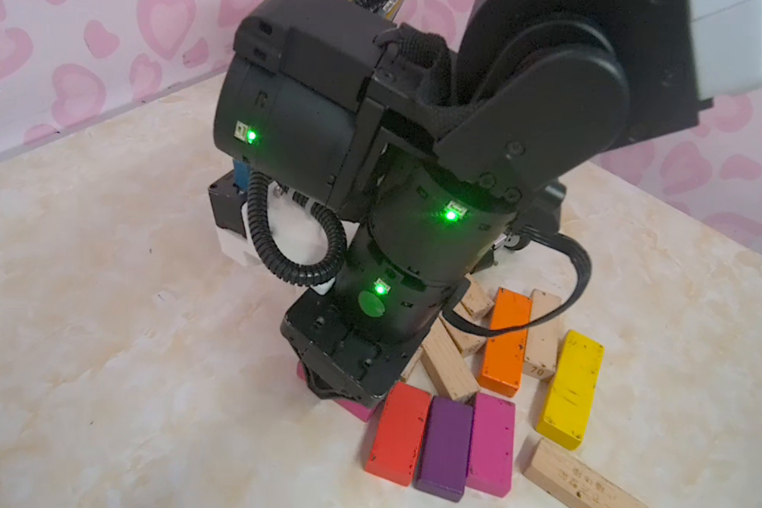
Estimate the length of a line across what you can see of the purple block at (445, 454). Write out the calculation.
Physical size ≈ 6.0 cm
Endpoints: (436, 496), (457, 402)
Apparent size = sqrt((457 - 436)^2 + (496 - 402)^2) = 96 px
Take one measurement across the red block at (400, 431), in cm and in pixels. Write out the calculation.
Physical size ≈ 6.1 cm
Endpoints: (386, 479), (414, 387)
Apparent size = sqrt((414 - 386)^2 + (479 - 387)^2) = 96 px
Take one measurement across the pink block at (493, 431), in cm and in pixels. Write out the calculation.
Physical size ≈ 6.1 cm
Endpoints: (487, 494), (497, 397)
Apparent size = sqrt((497 - 487)^2 + (494 - 397)^2) = 98 px
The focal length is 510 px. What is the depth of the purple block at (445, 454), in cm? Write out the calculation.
Distance from the camera = focal length * physical size / apparent size = 510 * 6.0 / 96 = 31.9 cm
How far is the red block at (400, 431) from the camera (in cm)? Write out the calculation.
Distance from the camera = focal length * physical size / apparent size = 510 * 6.1 / 96 = 32.4 cm
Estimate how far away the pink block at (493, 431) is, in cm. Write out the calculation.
Distance from the camera = focal length * physical size / apparent size = 510 * 6.1 / 98 = 31.7 cm
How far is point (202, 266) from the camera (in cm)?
41.3
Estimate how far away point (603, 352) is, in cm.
40.1
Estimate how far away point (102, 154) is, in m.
0.477
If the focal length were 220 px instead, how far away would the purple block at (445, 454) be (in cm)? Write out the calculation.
Distance from the camera = focal length * physical size / apparent size = 220 * 6.0 / 96 = 13.8 cm
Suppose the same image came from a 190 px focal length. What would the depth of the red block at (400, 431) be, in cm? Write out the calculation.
Distance from the camera = focal length * physical size / apparent size = 190 * 6.1 / 96 = 12.1 cm
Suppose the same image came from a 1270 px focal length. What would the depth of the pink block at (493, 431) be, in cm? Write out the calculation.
Distance from the camera = focal length * physical size / apparent size = 1270 * 6.1 / 98 = 79.1 cm
